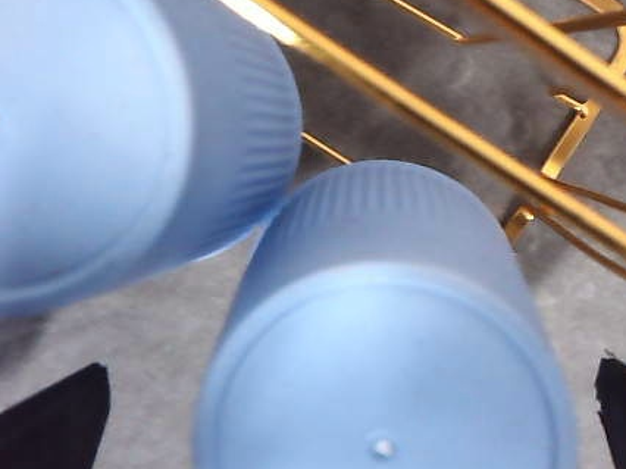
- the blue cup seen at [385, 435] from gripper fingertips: 28 mm
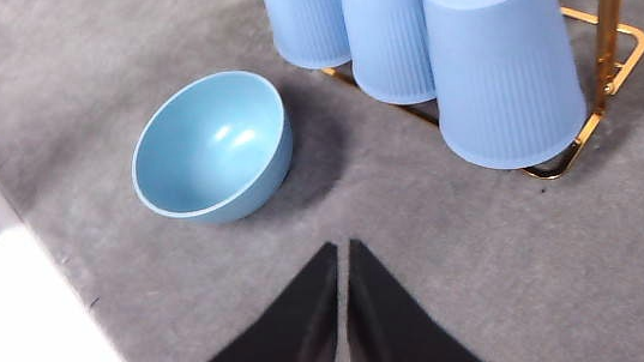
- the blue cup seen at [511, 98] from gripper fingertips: 174 mm
